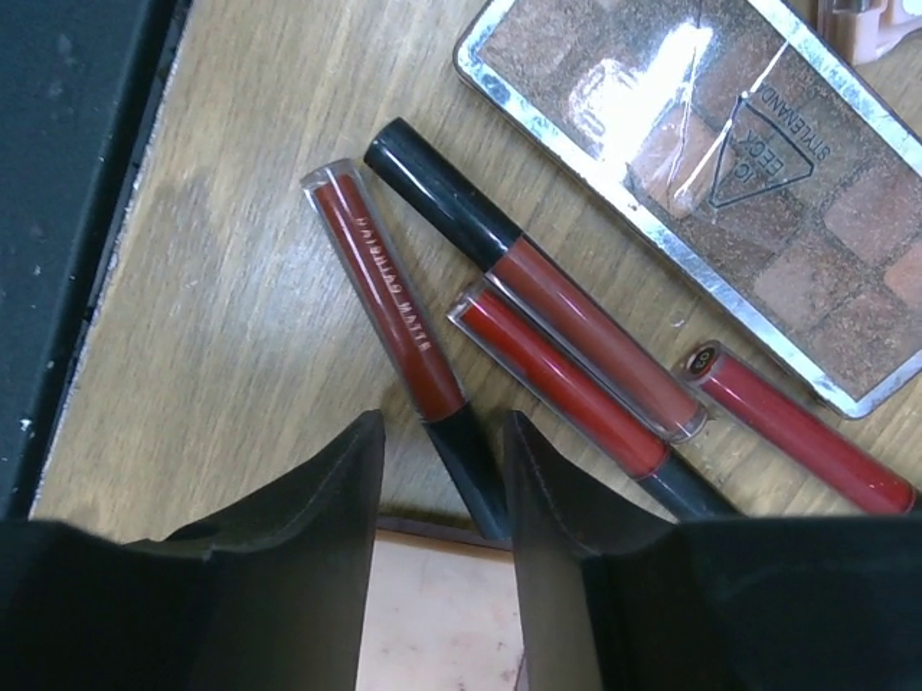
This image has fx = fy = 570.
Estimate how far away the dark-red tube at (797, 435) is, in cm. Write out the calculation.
Physical size ≈ 1.1 cm
Edge pixels: (785, 452), (812, 415)
Size in pixels = √((812 - 785)² + (452 - 415)²) = 46 px
Distance = focal length · physical size / size in pixels = 570 · 1.1 / 46 = 13.6 cm
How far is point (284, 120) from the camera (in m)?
0.13
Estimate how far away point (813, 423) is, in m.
0.14
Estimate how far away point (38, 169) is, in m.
0.14
